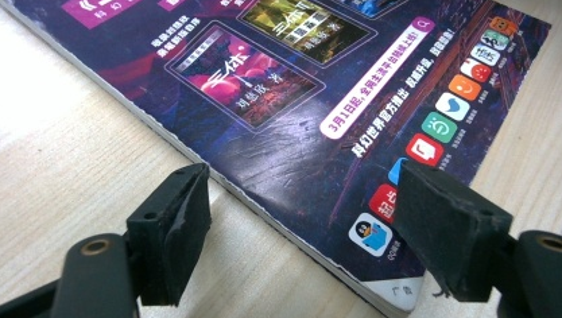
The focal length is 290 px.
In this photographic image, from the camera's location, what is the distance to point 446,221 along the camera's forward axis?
0.069m

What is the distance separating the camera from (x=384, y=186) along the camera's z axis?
102 millimetres

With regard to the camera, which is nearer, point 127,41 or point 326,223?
point 326,223

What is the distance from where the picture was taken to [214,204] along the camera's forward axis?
0.365 feet

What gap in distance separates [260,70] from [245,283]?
0.301 feet

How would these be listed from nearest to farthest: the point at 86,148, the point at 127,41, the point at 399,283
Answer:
the point at 399,283, the point at 86,148, the point at 127,41

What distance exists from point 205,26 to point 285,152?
0.084 metres

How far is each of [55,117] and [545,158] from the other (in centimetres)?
21.8

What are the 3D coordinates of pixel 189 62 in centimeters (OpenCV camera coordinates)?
(-4.3, -4.5, 13.6)

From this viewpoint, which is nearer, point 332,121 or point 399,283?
point 399,283

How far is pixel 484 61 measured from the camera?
0.495ft

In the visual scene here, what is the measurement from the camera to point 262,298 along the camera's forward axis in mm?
96

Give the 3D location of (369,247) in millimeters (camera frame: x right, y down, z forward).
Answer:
(28, 28, 93)

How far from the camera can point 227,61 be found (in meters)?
0.138

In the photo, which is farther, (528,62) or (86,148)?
(528,62)

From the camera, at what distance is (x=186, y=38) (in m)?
0.144

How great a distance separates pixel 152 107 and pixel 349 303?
10.8cm

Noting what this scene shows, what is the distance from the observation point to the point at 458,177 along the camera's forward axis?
105 millimetres

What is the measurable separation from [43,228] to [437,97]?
170 millimetres

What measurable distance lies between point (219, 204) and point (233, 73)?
0.062 metres

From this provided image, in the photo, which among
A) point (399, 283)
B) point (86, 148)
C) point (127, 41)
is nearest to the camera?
point (399, 283)

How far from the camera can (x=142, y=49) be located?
0.455ft

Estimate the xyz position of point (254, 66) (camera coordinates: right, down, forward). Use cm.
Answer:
(-1.3, -4.4, 13.8)
